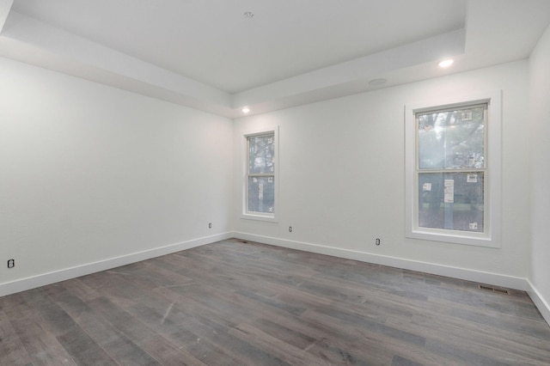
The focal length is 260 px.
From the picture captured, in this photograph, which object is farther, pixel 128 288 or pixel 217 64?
pixel 217 64

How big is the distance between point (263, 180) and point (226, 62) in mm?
2459

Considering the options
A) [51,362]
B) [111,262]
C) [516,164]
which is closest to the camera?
[51,362]

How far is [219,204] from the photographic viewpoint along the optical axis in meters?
5.46

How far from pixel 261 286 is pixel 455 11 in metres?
3.55

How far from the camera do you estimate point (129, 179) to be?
400cm

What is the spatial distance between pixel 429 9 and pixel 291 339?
10.8ft

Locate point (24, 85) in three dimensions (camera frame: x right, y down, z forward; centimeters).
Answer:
(-292, -114, 303)

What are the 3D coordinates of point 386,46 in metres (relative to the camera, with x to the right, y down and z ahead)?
(1.40, -1.72, 3.28)

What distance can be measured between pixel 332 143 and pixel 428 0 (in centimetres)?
226

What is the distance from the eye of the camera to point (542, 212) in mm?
2484

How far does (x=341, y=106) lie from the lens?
4.26 metres

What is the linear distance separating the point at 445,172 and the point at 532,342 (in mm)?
2043

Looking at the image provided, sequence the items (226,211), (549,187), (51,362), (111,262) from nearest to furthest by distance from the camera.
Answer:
(51,362), (549,187), (111,262), (226,211)

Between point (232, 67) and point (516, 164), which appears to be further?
point (232, 67)

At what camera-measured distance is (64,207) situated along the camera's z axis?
3.34 m

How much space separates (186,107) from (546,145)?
4.92m

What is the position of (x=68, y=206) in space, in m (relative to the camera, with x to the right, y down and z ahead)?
(-2.68, 0.31, 3.37)

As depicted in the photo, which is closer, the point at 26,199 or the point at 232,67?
the point at 26,199

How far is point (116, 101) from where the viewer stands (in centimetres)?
384

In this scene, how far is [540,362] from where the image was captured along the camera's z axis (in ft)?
5.86

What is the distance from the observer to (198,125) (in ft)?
16.5

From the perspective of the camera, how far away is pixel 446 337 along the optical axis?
2.07 m
